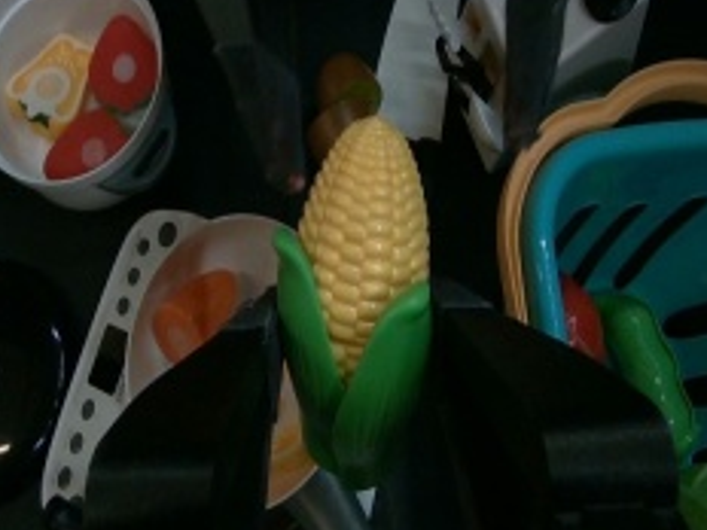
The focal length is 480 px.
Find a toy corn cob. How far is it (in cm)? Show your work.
Position in the image: (351, 287)
Edges: (281, 301), (428, 301)
Span in pixels = 428 - 281 = 147 px
True span ≈ 3.4 cm
Depth = focal length × true span / span in pixels = 480 × 3.4 / 147 = 11.1 cm
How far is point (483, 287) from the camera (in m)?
0.32
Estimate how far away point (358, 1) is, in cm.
37.3
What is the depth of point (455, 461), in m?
0.12
